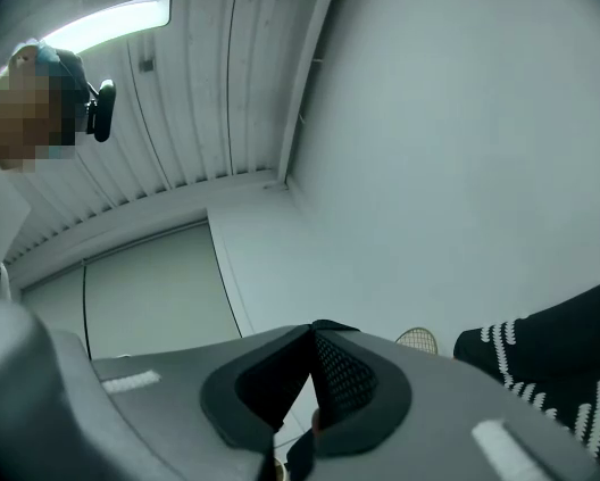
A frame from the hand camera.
(1) Say which is nearer to the lens: the spot at (298, 322) or the spot at (451, 159). Use a full sentence.
Solution: Measured from the camera, the closer of the spot at (298, 322) and the spot at (451, 159) is the spot at (451, 159).
(2) Give me the depth of the spot at (349, 205). Use a full sentence.
Solution: The image puts the spot at (349, 205) at a depth of 1.5 m.
(3) The spot at (221, 265): less than 1.1 m from camera? Return a boolean.
Solution: False
(4) Is distance camera to the spot at (341, 177) smaller than 3 m? Return a boolean.
Solution: True
(5) I'd like to know the distance between the spot at (349, 205) and the spot at (185, 135). Use a full sentence.
Solution: The 3D distance between the spot at (349, 205) and the spot at (185, 135) comes to 1.8 m.
(6) Give the depth of the spot at (185, 135) relative to the camera. Use a full sentence.
Solution: Along the camera's viewing axis, the spot at (185, 135) is 1.5 m out.
(7) Are the camera and the spot at (221, 334) more than 3 m apart? Return a boolean.
Solution: False
(8) Between the spot at (221, 265) and the spot at (221, 334), what's the distance? Use a full sentence.
Solution: The direct distance between the spot at (221, 265) and the spot at (221, 334) works out to 0.7 m.
